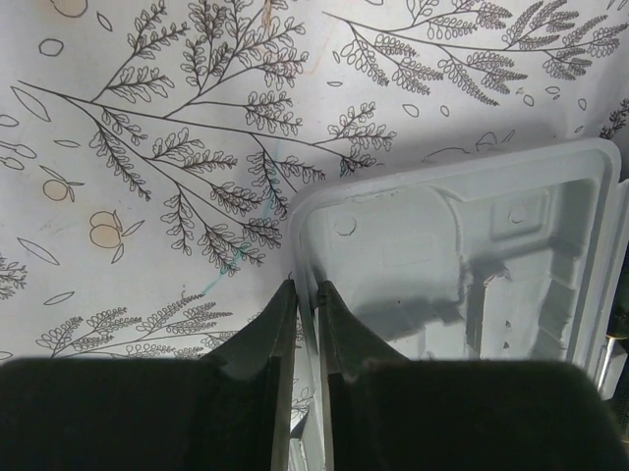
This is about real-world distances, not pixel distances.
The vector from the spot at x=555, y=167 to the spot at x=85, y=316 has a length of 18 centimetres.
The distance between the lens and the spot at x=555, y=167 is 14 centimetres.
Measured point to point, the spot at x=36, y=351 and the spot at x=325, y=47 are 15 centimetres apart.
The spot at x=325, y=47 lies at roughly 12 centimetres from the camera.
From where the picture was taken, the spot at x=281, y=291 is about 13 centimetres away.
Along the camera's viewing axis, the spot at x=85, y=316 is 14 centimetres out.
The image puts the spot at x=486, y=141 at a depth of 14 centimetres.
